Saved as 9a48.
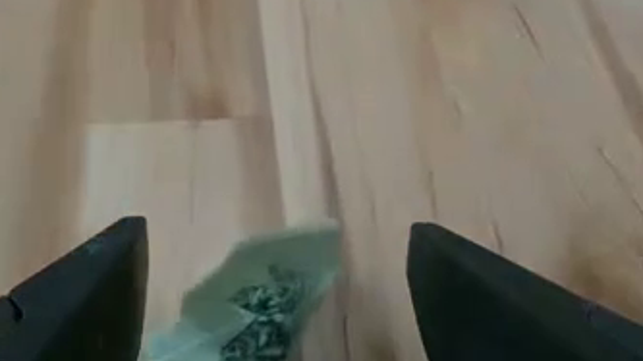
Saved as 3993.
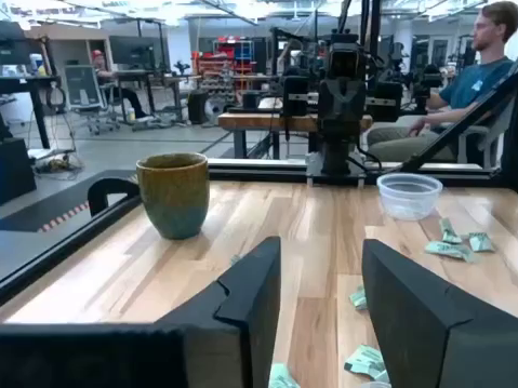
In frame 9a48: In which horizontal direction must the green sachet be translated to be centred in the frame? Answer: Right
